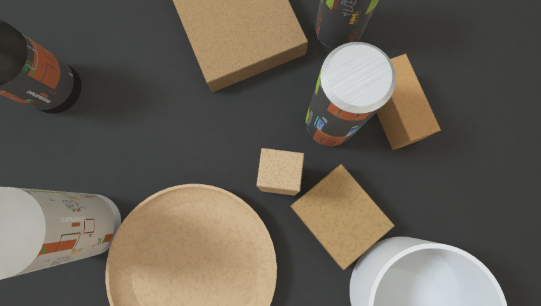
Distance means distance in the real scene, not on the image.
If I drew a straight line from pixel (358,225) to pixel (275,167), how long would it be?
about 11 cm
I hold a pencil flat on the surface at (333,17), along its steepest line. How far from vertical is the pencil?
about 0°
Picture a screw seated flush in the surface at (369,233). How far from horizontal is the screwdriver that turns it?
about 90°
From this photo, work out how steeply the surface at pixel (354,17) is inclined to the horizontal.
about 90°
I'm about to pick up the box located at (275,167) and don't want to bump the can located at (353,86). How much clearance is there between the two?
about 3 cm
